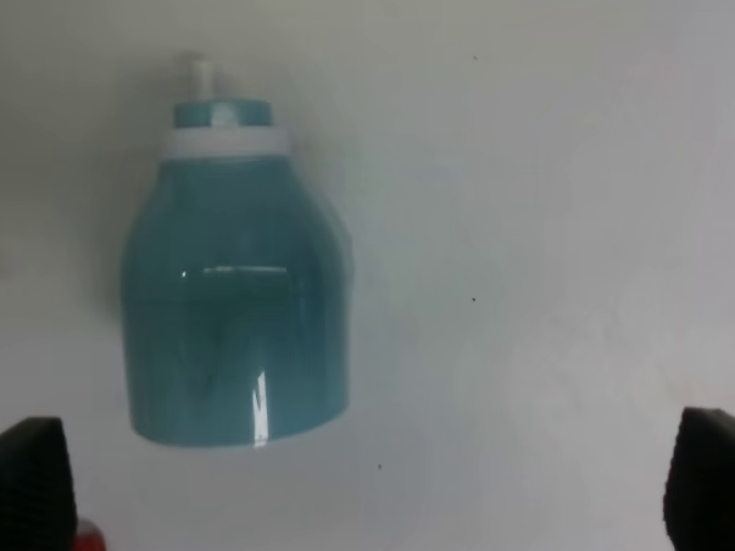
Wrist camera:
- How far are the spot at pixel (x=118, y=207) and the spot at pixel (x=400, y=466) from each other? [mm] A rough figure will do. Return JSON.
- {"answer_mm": 143}
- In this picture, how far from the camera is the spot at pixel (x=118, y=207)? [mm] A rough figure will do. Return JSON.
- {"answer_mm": 269}
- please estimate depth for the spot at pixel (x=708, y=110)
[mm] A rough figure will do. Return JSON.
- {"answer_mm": 271}
